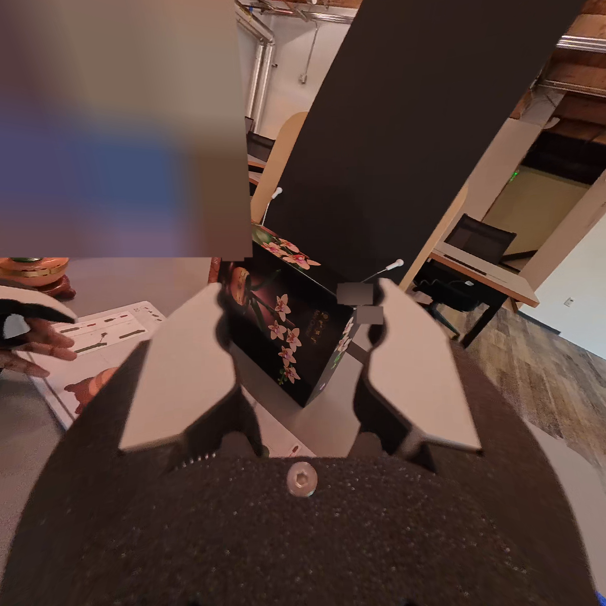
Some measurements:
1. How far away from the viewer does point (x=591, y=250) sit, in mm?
3213
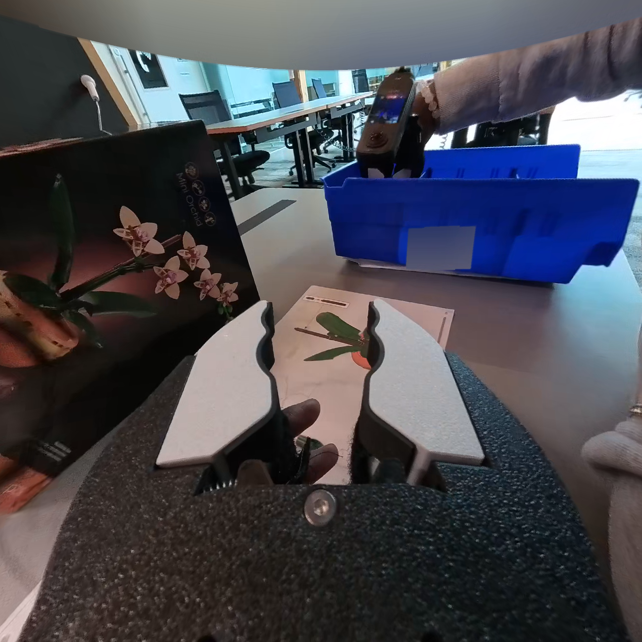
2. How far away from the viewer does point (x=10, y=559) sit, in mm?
166
